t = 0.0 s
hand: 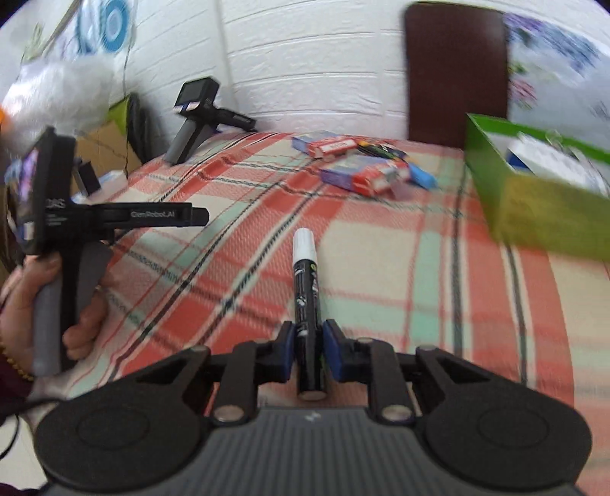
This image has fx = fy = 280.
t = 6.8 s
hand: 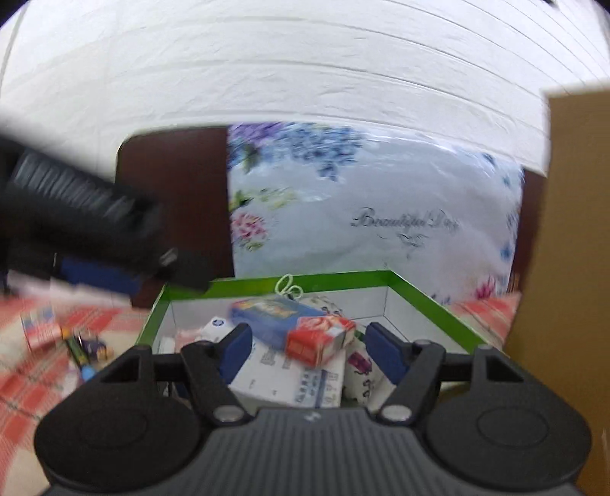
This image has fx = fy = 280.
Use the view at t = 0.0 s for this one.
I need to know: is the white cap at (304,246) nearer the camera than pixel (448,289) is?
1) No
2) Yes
1
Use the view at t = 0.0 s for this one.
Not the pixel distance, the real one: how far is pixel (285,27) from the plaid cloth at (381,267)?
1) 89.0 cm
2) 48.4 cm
2
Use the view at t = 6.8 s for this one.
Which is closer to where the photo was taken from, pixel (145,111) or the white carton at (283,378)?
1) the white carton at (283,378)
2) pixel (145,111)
1
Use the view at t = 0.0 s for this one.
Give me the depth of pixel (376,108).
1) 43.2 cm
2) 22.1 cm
1
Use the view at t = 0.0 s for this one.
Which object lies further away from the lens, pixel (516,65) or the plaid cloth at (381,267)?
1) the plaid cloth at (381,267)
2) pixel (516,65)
2
